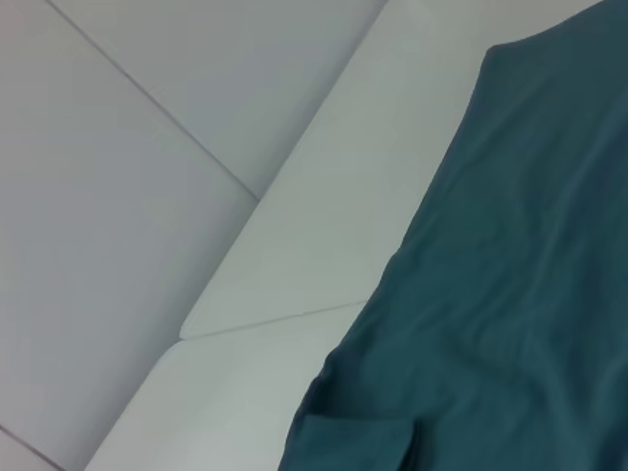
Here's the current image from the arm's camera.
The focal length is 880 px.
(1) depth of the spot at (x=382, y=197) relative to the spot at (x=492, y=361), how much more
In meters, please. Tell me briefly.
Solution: 0.274m more distance.
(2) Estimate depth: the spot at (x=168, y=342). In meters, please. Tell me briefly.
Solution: About 0.974m.
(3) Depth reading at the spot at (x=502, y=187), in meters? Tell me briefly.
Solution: Maybe 0.624m.
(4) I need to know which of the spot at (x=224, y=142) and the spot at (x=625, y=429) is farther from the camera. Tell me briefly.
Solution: The spot at (x=224, y=142), it's more distant.
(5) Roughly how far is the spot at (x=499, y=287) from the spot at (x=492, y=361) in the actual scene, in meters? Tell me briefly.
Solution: The distance is about 0.061m.
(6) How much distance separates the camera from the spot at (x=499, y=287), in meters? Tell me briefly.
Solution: I'd say 0.542m.
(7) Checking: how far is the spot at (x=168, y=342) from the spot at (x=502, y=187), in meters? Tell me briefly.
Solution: Around 0.482m.
